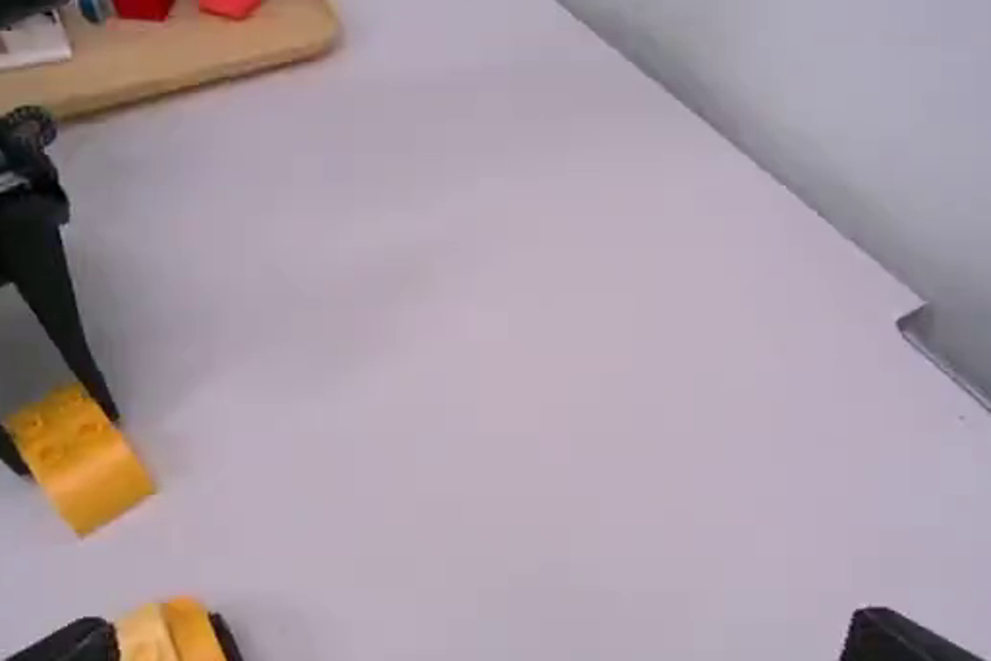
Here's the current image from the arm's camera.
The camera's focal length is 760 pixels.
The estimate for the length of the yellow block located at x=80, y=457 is 5.3 cm.
